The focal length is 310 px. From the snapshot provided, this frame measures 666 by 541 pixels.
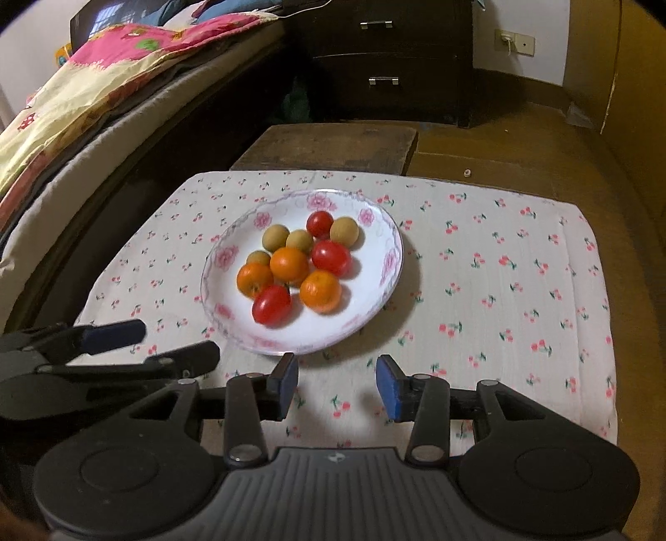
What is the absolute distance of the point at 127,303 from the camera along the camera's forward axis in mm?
317

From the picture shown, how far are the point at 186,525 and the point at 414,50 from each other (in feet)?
3.361

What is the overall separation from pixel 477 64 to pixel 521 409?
1387 mm

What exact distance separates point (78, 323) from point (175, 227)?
0.194 meters

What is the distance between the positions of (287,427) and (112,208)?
0.417 m

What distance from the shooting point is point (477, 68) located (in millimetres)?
935

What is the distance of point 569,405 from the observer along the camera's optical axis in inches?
6.95

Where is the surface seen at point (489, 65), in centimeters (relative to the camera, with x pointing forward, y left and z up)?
(90.3, -63.1, 91.9)

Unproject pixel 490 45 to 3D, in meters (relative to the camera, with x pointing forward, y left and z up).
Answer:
(0.833, -0.622, 0.976)

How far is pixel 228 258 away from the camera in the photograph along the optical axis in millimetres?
301

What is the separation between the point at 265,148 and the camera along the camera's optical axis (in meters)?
0.478

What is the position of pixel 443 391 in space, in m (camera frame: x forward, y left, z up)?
(0.086, -0.032, -0.031)

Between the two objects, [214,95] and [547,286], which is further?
[214,95]

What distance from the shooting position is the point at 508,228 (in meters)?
0.280

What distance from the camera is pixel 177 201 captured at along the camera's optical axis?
1.386ft

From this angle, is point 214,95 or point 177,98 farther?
point 214,95

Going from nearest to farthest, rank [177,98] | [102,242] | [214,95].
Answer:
[102,242]
[177,98]
[214,95]

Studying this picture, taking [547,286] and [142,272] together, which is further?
[142,272]

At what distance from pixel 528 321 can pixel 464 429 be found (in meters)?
0.107

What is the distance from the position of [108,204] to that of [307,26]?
790mm

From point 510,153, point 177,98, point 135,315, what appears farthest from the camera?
point 510,153

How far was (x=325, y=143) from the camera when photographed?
45.1 centimetres

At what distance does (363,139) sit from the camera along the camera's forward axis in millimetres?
442
